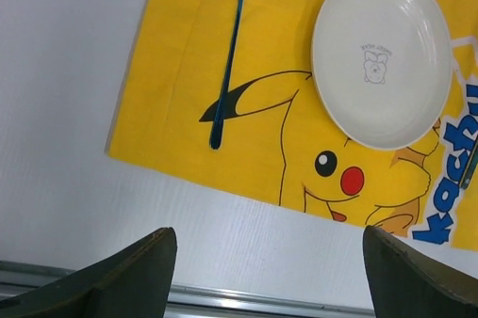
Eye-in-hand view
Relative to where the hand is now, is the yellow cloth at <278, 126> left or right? right
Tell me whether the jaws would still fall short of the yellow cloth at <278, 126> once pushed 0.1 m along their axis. Yes.
